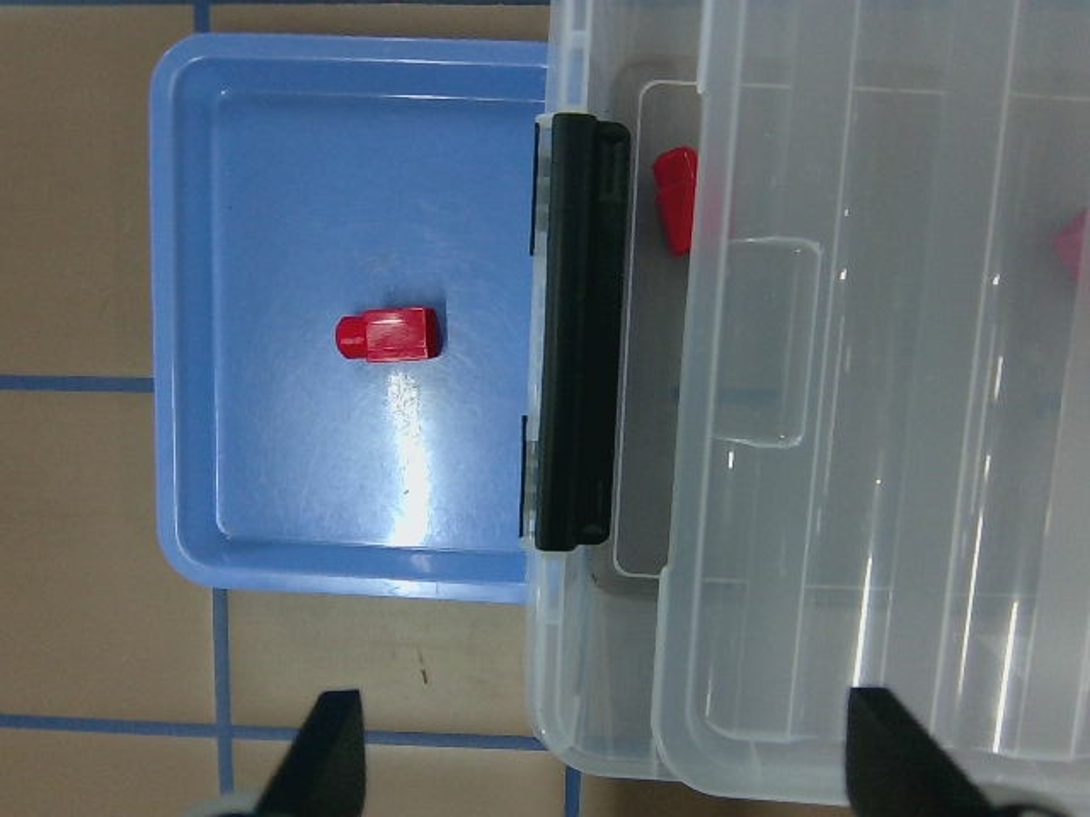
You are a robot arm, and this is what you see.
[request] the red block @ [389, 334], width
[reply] 3.1 centimeters
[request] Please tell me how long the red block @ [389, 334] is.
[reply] 6.1 centimeters
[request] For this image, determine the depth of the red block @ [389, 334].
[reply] 47.0 centimeters
